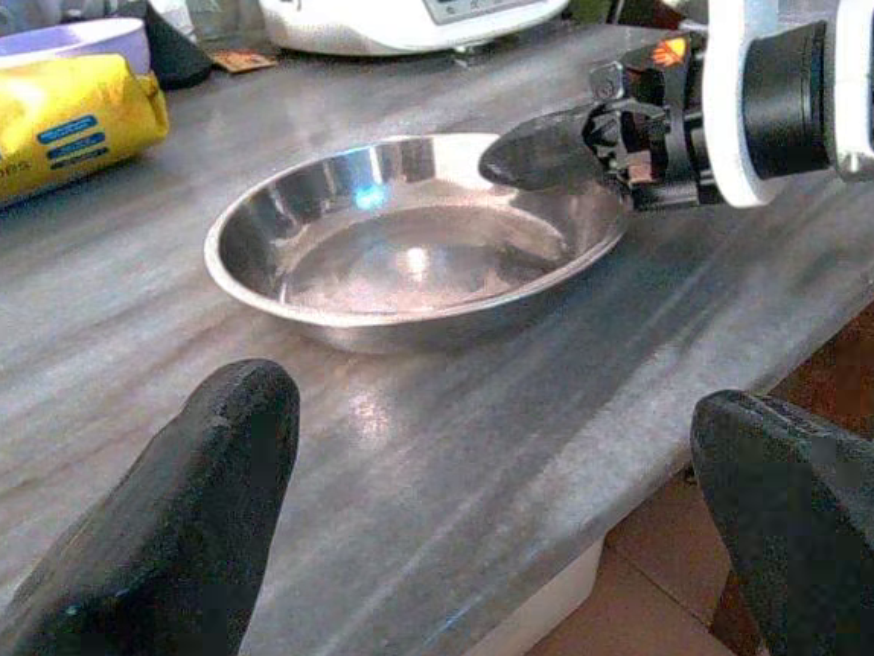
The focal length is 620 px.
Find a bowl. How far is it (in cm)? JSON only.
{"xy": [379, 247], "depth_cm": 25.8}
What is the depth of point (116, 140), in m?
0.362
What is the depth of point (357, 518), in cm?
15.6
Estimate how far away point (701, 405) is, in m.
0.100
